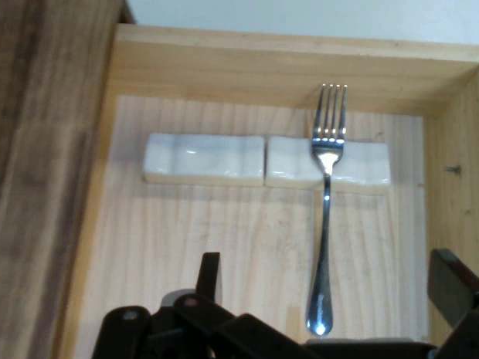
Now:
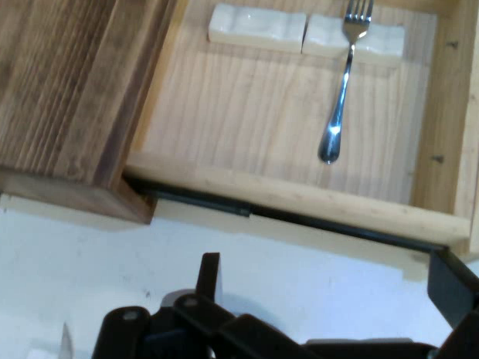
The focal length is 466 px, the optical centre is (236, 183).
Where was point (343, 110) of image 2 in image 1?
[328, 260]
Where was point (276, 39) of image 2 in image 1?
[231, 177]
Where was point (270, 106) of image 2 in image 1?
[235, 262]
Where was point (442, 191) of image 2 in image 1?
out of view
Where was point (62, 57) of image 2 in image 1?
out of view
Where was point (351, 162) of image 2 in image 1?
[348, 331]
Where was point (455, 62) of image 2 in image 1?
[462, 197]
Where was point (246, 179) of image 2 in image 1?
out of view
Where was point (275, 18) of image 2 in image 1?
[227, 148]
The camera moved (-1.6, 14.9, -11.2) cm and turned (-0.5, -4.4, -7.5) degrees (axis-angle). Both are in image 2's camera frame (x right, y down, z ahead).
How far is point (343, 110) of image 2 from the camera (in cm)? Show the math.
Same point in image 1: (328, 260)
Lens distortion: small
Without the rotation = (328, 260) rotated by (0.5, 4.4, 7.5) degrees = (355, 271)
Disparity in y = 271 − 110 = 161 px
Pixels from centre = 271 − 183 = 88 px
Depth = (focal length × move down − pixels from centre × move ahead) / disparity = (466 × 14.9 − 88 × (-11.2)) / 161 = (6943.4 − (-985.6)) / 161 = 7929 / 161 = 49.2 cm
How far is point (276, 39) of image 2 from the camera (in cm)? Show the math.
Same point in image 1: (231, 177)
Lens distortion: small
Without the rotation = (231, 177) rotated by (0.5, 4.4, 7.5) degrees = (268, 175)
Disparity in y = 175 − 39 = 136 px
Pixels from centre = 175 − 183 = -8 px
Depth = (focal length × move down − pixels from centre × move ahead) / disparity = (466 × 14.9 − (-8) × (-11.2)) / 136 = (6943.4 − 89.6) / 136 = 6853.8 / 136 = 50.4 cm
